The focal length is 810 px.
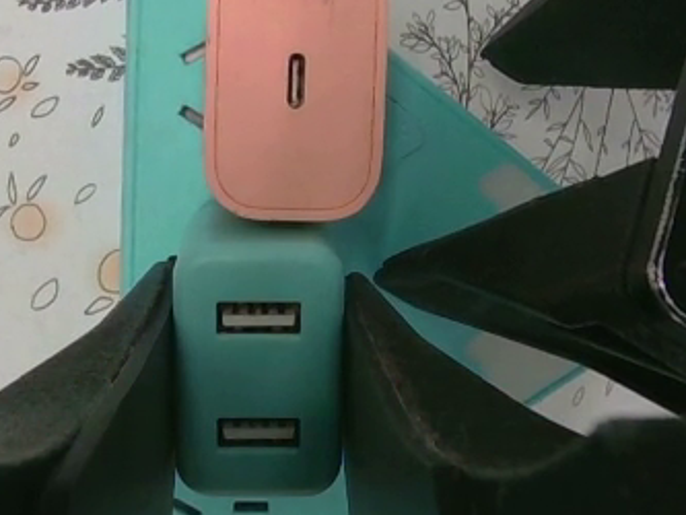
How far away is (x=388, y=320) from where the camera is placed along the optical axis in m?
0.114

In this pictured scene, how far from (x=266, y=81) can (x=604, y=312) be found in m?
0.056

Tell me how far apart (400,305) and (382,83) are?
0.215 feet

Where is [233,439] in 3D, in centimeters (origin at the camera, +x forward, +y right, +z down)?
(12.0, -1.6, 2.6)

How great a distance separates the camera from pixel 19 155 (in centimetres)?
17.9

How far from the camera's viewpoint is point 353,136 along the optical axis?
0.402 ft

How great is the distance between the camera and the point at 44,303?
0.617 feet

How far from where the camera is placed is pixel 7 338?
187mm

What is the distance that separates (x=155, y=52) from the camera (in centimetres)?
15.4

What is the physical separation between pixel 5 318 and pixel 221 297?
0.303ft

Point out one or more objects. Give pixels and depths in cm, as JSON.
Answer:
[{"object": "socket", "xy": [157, 176], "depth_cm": 15.7}, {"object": "teal plug", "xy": [258, 402], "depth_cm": 11.8}, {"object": "pink plug", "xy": [293, 83], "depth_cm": 12.0}]

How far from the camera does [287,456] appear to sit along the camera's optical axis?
121mm

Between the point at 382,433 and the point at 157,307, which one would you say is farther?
the point at 157,307

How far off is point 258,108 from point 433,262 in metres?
0.050

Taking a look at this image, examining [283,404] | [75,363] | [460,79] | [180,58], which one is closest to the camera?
[75,363]

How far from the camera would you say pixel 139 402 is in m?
0.085

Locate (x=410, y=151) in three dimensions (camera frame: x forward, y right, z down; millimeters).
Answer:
(168, 14, -22)

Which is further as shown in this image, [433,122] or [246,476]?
[433,122]
